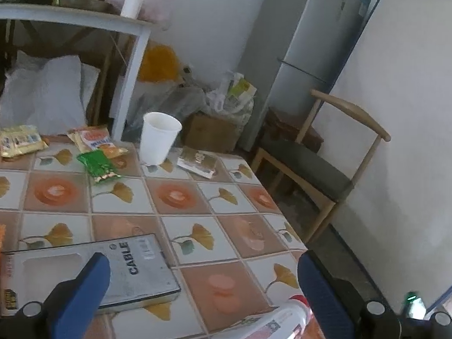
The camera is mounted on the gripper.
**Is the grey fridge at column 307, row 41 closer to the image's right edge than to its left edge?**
yes

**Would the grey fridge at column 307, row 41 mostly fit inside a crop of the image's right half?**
yes

